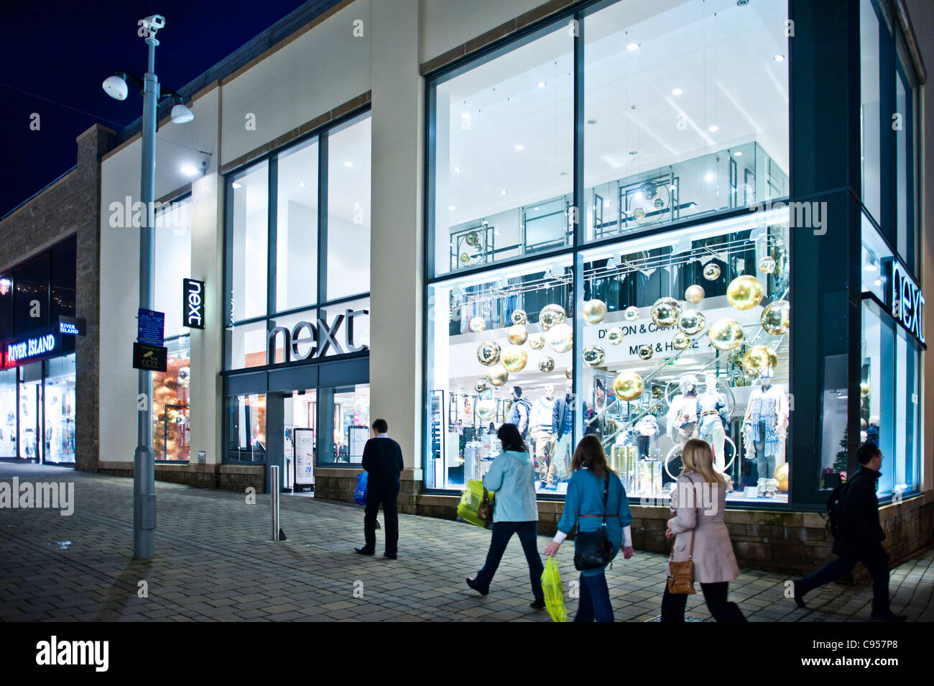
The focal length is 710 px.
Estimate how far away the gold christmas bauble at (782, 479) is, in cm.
847.7
